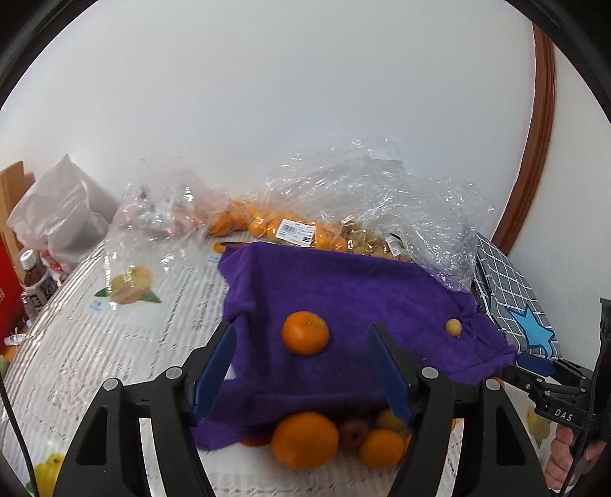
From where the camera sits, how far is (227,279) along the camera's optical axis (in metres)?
0.269

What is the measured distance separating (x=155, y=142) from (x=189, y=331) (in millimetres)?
384

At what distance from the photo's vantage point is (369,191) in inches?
16.09

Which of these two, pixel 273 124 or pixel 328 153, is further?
pixel 328 153

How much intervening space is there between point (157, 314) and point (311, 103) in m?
0.405

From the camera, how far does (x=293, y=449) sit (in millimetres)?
105

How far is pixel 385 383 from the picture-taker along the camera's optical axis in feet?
0.257

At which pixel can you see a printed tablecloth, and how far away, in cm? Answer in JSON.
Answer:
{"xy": [115, 344], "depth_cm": 15.4}

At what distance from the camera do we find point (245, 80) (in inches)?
12.25

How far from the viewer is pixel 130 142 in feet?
1.093

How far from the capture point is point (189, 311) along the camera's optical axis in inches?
8.58

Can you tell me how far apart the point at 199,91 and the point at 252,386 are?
1.496 feet

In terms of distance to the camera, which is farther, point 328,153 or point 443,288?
point 328,153

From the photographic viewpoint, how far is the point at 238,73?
30.2cm

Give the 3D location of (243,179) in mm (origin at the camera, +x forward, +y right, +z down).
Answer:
(412, -111, -160)

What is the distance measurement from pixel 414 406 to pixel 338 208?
382 mm

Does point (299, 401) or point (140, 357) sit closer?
point (299, 401)

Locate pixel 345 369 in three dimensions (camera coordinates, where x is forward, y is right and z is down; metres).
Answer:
(0.195, 0.039, 0.094)
